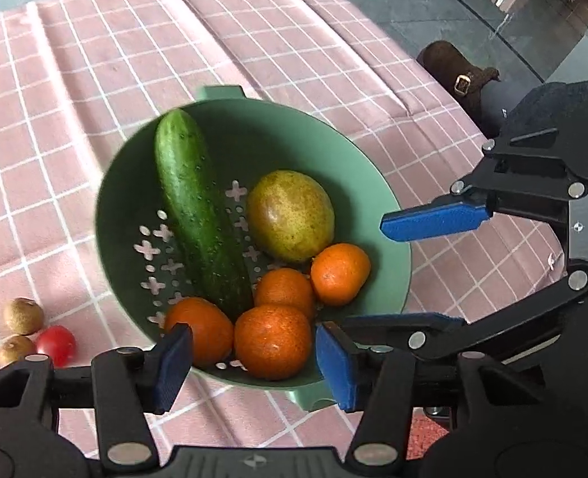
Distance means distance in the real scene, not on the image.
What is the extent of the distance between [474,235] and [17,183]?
0.434m

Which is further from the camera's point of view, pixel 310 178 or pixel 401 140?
pixel 401 140

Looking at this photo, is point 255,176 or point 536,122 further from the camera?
point 536,122

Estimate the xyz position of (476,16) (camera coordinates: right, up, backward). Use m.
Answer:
(0.998, 1.163, -1.849)

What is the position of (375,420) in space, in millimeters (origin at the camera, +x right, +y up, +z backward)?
(16, -34, -72)

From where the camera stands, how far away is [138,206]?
0.896 ft

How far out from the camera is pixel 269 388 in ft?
0.667

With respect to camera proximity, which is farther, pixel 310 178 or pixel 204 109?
pixel 310 178

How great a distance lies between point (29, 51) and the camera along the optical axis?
34.5 cm

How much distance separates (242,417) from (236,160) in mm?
190

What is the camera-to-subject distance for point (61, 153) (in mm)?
306

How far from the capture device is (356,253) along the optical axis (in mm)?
277

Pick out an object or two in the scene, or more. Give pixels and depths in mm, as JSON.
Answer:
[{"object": "yellow-green pear", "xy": [289, 215], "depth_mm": 277}, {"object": "green colander", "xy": [362, 192], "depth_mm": 305}, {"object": "cucumber", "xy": [195, 210], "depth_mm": 247}, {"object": "cherry tomato", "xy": [57, 345], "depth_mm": 223}, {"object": "shoe", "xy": [459, 80], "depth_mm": 695}]

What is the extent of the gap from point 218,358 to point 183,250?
0.071 metres

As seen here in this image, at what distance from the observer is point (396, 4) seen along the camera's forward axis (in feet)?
5.093

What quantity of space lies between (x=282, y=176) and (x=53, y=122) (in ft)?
0.700

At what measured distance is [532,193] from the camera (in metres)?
0.152

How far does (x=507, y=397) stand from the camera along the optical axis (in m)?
0.080
